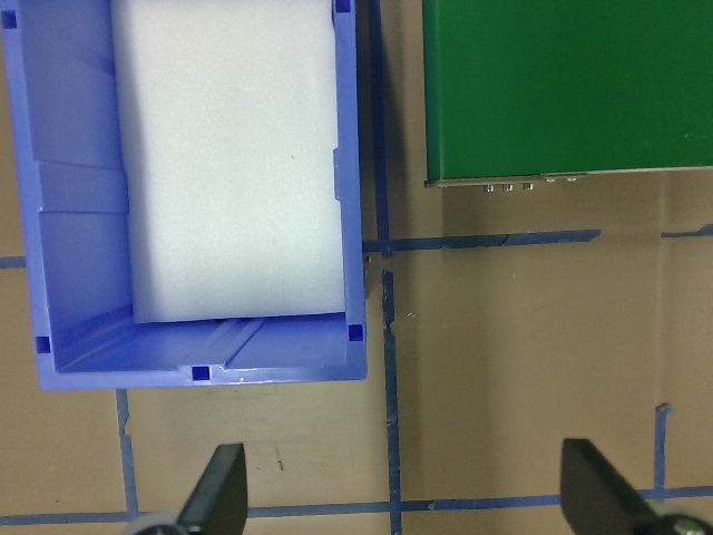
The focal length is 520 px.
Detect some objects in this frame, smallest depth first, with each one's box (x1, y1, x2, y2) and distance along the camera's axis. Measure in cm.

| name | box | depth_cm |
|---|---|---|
| blue plastic bin | [0, 0, 367, 390] | 32.6 |
| green box | [423, 0, 713, 185] | 35.4 |
| white foam sheet | [113, 0, 344, 322] | 39.6 |

